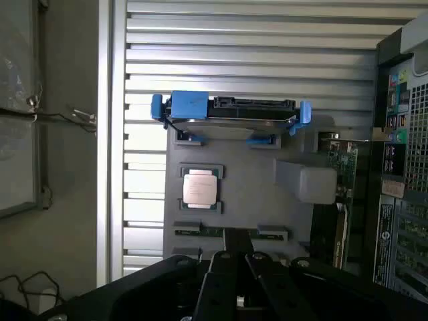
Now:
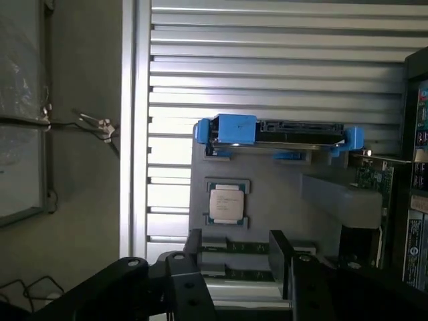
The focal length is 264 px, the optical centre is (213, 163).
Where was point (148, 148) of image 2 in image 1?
[125, 134]
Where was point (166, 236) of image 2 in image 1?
[143, 221]
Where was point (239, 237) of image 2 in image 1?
[213, 222]
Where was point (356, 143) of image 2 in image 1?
[305, 117]
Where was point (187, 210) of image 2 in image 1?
[163, 196]
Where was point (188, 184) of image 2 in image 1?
[164, 170]
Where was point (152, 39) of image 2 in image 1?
[128, 27]
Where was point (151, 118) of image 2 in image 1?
[128, 104]
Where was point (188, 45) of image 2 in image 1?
[164, 33]
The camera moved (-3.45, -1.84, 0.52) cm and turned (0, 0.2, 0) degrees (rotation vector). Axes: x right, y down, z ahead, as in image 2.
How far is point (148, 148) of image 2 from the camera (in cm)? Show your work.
Match in image 1: (125, 134)
Lens distortion: small
Without the rotation = (125, 134) rotated by (0, -0.2, 0) degrees = (124, 134)
Parallax in x = 124 - 148 = -24 px
Pixels from centre = 124 - 213 = -89 px
Depth = (focal length * move right - pixels from centre * move ahead) / parallax = (264 * (-3.45) - (-89) * 0.52) / (-24) = (-910.8 - (-46.28)) / (-24) = -864.52 / (-24) = 36.0 cm
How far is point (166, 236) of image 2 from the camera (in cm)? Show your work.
Match in image 1: (143, 221)
Lens distortion: small
Without the rotation = (143, 221) rotated by (0, -0.2, 0) degrees = (142, 221)
Parallax in x = 142 - 166 = -24 px
Pixels from centre = 142 - 213 = -71 px
Depth = (focal length * move right - pixels from centre * move ahead) / parallax = (264 * (-3.45) - (-71) * 0.52) / (-24) = (-910.8 - (-36.92)) / (-24) = -873.88 / (-24) = 36.4 cm
